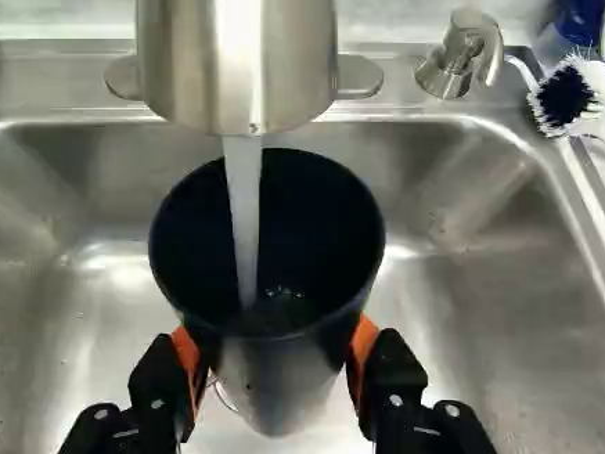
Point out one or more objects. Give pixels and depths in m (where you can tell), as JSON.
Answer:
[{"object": "dark cup", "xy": [316, 235]}, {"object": "rectangular steel sink", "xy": [511, 327], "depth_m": 0.347}, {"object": "faucet", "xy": [237, 14], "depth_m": 0.071}]

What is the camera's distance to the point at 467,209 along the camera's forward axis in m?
0.39

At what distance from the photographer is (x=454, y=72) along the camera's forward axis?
33.5 centimetres

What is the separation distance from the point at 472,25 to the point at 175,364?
342 millimetres

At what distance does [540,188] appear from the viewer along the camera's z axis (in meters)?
0.32

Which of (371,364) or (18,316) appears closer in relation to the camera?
(371,364)

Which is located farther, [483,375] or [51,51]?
[483,375]

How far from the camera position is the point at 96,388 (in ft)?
1.16

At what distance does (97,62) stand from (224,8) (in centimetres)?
32.2

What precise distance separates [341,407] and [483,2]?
47.1 cm

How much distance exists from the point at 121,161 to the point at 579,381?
1.483 ft

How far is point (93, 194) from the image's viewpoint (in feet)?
1.16

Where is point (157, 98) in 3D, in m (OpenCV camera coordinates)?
(-0.034, -0.030, 0.077)

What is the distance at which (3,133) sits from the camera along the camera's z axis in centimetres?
27.1

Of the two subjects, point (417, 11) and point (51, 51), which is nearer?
point (51, 51)

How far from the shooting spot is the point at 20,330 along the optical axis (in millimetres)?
310

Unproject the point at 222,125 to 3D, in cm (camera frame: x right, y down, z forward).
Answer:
(-1.8, -2.3, 7.5)

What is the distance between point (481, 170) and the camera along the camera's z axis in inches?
14.02
